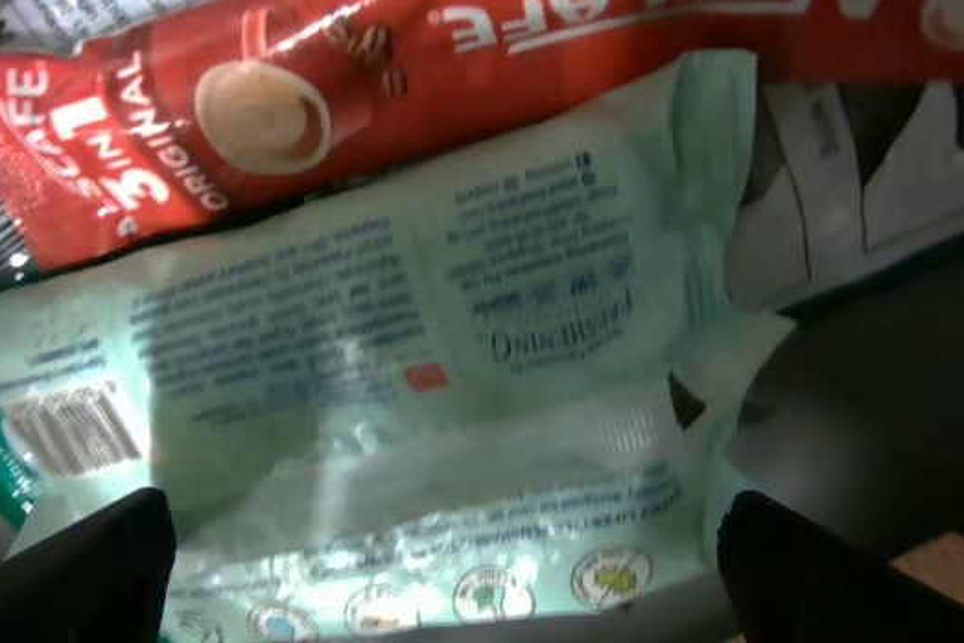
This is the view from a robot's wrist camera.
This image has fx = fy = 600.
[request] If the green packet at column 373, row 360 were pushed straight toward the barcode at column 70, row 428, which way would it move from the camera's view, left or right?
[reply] Left
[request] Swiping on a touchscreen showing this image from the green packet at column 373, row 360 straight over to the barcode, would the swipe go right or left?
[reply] Left
